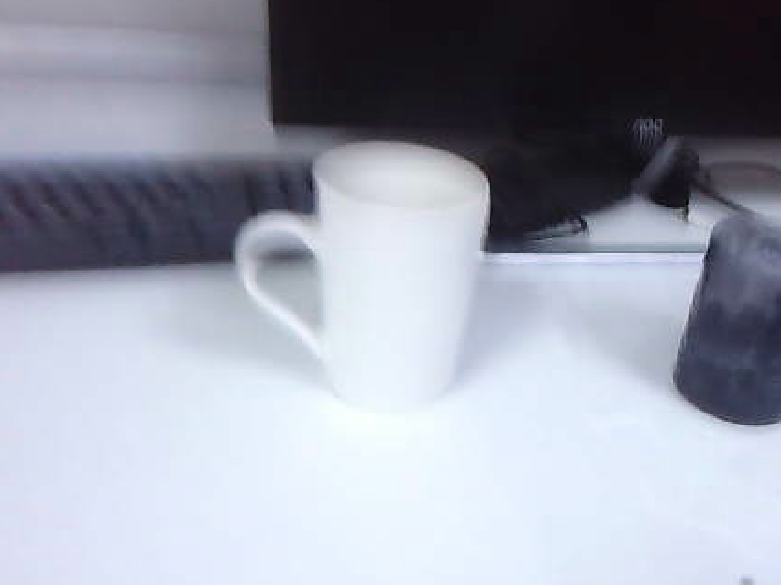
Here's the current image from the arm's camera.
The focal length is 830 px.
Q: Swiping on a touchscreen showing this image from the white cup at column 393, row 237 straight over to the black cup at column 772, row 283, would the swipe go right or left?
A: right
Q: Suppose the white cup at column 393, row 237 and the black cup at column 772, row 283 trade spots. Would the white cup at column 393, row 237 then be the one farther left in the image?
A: no
